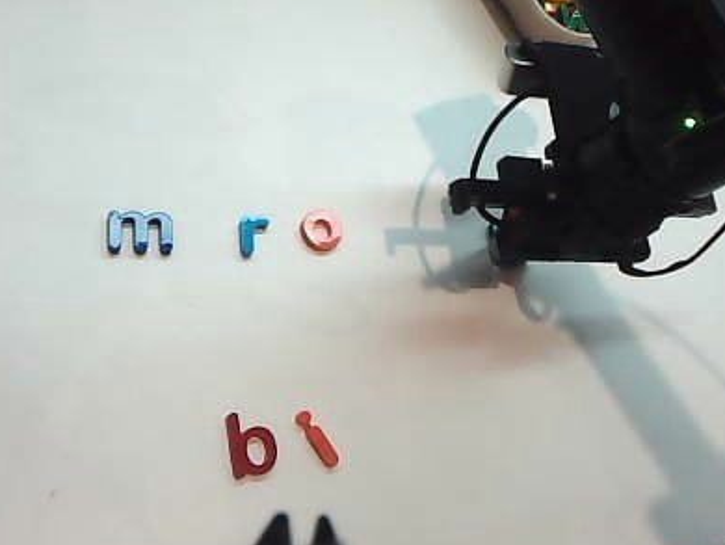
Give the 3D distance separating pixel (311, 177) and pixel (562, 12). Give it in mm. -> 251
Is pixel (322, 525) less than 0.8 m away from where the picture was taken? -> yes
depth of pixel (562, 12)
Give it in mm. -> 620
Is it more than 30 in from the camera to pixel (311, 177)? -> no
